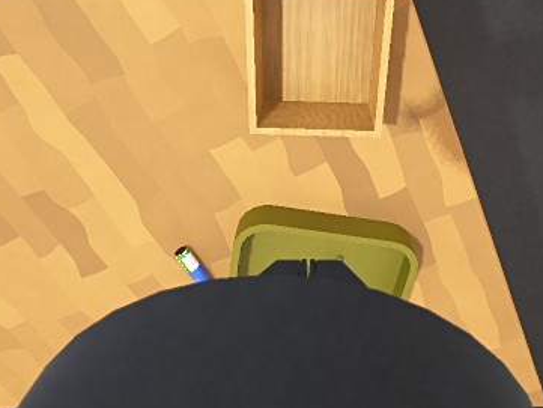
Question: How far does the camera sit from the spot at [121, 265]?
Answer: 56.3cm

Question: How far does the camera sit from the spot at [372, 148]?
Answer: 47.2cm

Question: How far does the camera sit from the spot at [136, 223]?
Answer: 53.4cm

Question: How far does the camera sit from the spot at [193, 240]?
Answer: 54.0cm

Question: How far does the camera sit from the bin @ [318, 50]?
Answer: 42.5cm

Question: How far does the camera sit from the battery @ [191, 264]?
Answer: 54.0cm

